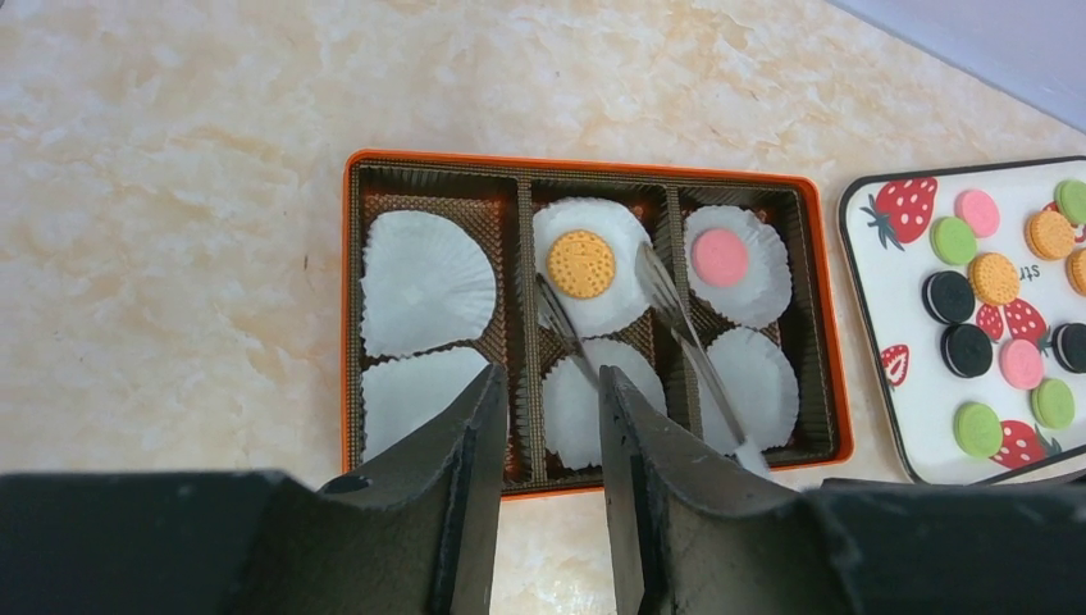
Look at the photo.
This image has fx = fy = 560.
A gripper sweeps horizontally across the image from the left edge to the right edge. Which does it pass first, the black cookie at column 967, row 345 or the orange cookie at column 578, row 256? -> the orange cookie
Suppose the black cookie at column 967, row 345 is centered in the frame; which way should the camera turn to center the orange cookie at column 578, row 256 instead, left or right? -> left
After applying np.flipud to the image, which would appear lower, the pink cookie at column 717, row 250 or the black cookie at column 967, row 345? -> the pink cookie
